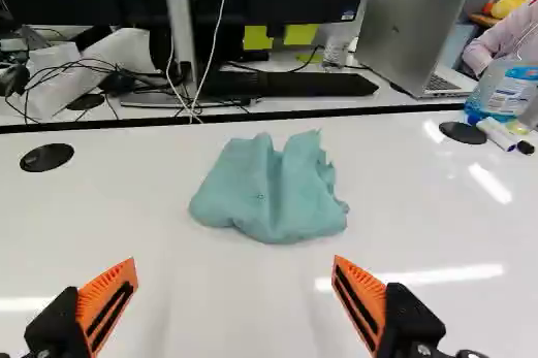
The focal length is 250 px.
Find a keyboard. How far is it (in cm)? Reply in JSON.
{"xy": [290, 85], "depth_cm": 60.6}
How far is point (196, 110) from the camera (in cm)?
55.7
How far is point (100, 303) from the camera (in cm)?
13.3
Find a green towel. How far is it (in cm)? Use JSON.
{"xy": [267, 193], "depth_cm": 34.1}
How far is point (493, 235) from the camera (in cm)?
33.0
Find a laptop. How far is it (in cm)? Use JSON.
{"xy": [415, 30], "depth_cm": 56.2}
